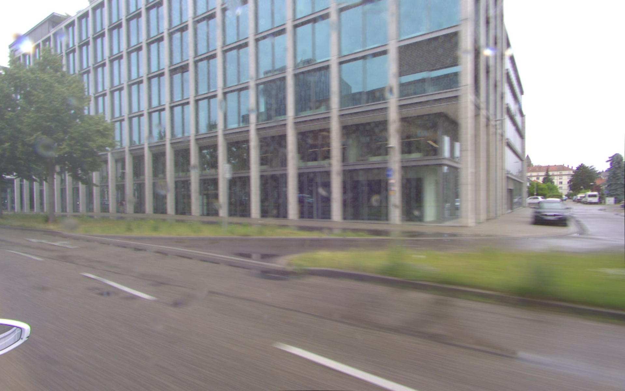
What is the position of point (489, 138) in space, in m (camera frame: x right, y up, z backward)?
(13.16, 4.48, -23.83)

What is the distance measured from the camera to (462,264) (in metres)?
6.47

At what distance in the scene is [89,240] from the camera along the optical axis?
41.8ft

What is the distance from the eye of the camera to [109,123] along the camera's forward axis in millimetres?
21303

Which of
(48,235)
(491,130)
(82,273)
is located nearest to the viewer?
(82,273)

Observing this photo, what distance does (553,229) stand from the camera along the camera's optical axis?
55.1ft

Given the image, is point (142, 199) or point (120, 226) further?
point (142, 199)

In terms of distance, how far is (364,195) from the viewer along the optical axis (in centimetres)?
2296

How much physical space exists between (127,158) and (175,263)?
33.3 metres

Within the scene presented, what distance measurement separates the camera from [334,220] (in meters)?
22.1

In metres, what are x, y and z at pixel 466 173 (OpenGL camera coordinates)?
(8.48, 1.50, -17.65)

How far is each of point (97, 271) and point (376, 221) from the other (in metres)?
18.1

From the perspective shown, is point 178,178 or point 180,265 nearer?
point 180,265

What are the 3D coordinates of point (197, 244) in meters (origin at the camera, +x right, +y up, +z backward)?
(-4.18, -1.49, -11.54)

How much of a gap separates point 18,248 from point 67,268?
497cm

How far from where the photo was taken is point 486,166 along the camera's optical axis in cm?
2394

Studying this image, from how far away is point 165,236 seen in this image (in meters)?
13.7

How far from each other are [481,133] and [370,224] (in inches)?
363

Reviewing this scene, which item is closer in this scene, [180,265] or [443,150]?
[180,265]

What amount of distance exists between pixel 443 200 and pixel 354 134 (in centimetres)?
847

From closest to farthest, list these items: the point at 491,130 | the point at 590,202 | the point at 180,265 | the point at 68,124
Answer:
the point at 180,265, the point at 68,124, the point at 491,130, the point at 590,202

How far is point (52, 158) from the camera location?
68.2 ft

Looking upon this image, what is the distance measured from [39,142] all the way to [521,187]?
57.8 m
